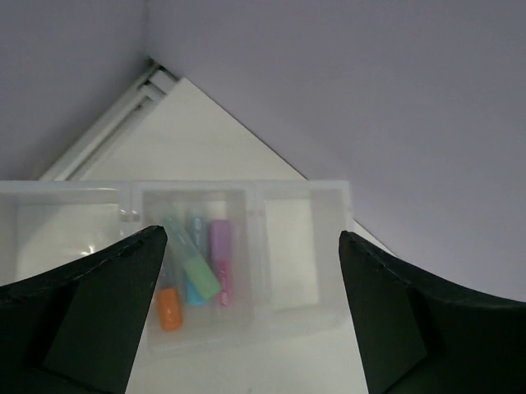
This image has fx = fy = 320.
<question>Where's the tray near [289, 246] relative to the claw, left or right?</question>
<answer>right</answer>
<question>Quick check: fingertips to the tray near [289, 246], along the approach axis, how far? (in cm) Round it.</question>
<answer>14</answer>
